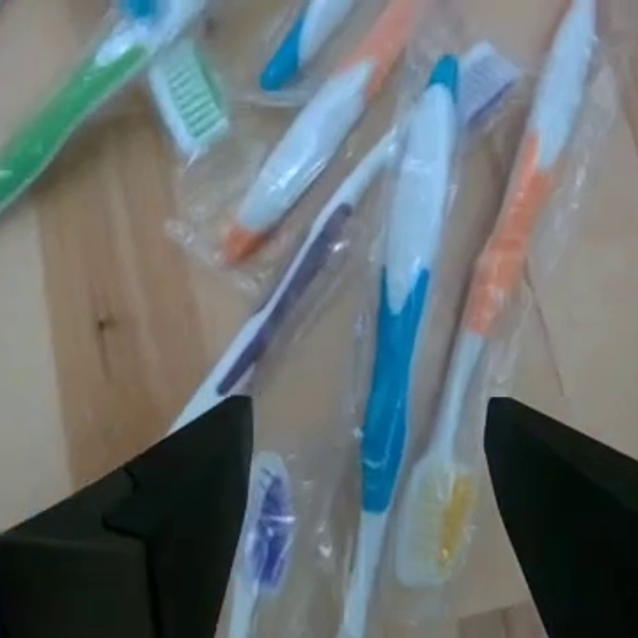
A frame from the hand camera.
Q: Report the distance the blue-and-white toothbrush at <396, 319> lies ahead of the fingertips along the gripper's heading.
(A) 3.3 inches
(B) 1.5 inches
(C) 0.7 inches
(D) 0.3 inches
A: B
